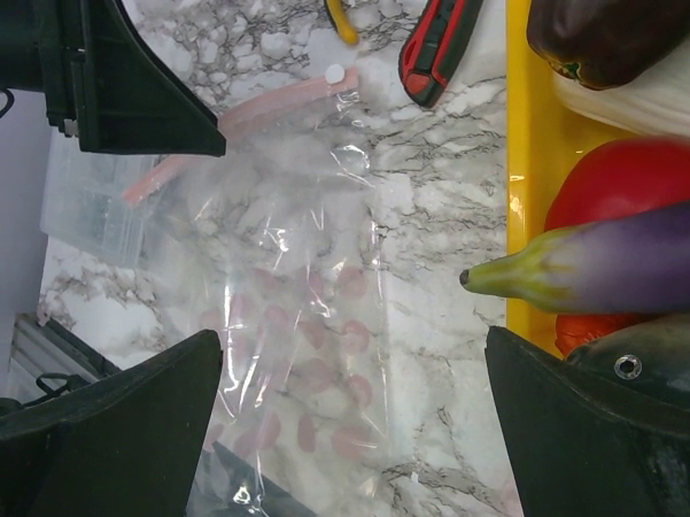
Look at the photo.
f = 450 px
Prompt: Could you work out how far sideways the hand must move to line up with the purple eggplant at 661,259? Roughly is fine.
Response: 10cm to the right

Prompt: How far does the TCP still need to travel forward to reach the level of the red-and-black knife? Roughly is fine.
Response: Approx. 22cm

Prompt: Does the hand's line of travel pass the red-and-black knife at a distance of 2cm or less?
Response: No

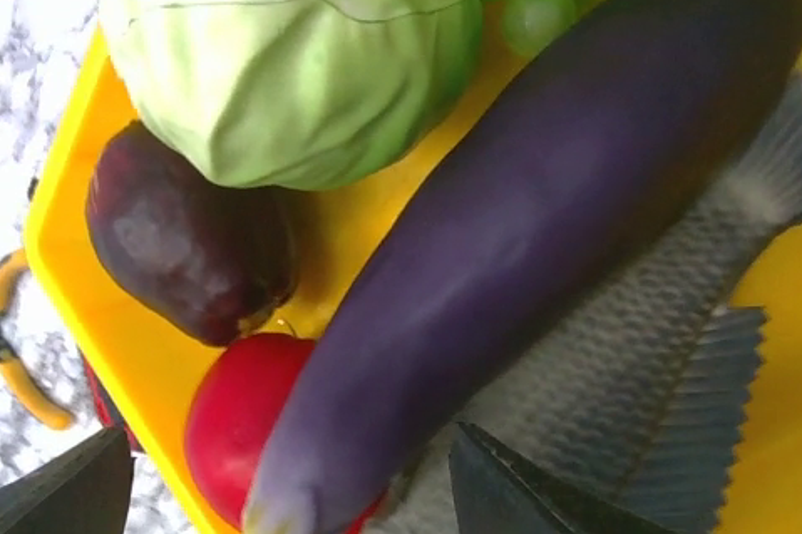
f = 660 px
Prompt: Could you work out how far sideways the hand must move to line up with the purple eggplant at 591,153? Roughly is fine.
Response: 6cm to the right

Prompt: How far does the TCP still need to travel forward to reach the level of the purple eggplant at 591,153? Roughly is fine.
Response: Approx. 4cm

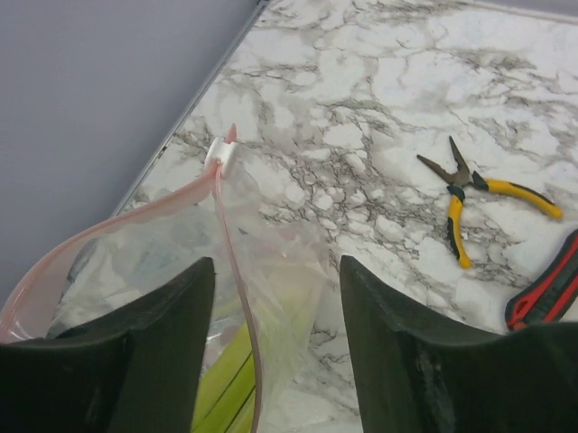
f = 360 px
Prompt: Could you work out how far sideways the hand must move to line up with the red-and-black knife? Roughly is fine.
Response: 25cm to the right

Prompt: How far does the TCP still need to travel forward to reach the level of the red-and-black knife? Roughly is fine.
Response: Approx. 8cm

